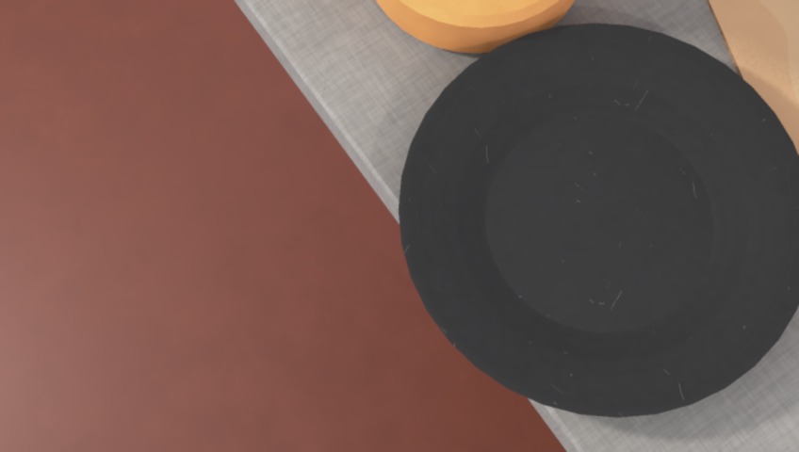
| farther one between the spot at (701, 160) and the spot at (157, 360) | the spot at (157, 360) |
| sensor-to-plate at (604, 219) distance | 0.519 meters |
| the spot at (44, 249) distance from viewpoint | 1.382 meters |
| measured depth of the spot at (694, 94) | 0.527 meters |
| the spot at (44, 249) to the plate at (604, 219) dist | 1.018 meters |
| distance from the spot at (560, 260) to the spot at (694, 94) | 0.104 meters |
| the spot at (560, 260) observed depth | 0.514 meters |
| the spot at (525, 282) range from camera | 0.511 meters |
